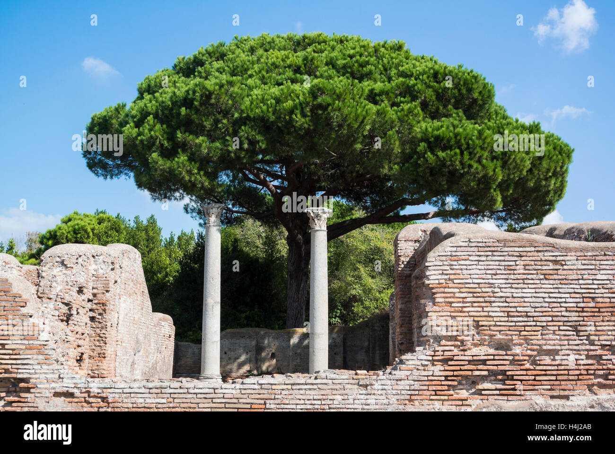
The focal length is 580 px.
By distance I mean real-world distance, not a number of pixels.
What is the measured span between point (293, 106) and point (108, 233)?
47.7 ft

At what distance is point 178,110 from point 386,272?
1166 cm

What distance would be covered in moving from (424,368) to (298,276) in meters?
10.6

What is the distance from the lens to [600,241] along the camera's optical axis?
849cm

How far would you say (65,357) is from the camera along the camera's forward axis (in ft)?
29.0

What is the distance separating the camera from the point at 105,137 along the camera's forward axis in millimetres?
16969

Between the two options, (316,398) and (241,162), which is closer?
(316,398)

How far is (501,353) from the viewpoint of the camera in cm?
665

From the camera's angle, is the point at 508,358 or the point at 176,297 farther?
the point at 176,297

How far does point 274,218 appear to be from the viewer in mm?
19062

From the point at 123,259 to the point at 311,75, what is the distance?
8.48m

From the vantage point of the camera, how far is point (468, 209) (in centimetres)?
1479

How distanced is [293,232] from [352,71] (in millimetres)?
4875

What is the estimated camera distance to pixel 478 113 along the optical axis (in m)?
15.8

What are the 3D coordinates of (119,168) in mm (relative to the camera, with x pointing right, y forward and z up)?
(-5626, 17375, 1753)

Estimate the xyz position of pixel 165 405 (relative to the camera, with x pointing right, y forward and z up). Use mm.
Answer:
(-1786, 7277, -2250)

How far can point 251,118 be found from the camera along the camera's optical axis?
14359 millimetres

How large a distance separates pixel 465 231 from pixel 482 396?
1.96 m

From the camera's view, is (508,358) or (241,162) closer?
(508,358)

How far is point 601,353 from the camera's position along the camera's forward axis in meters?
6.57

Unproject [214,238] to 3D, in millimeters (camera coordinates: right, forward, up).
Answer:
(-2064, 12797, -256)
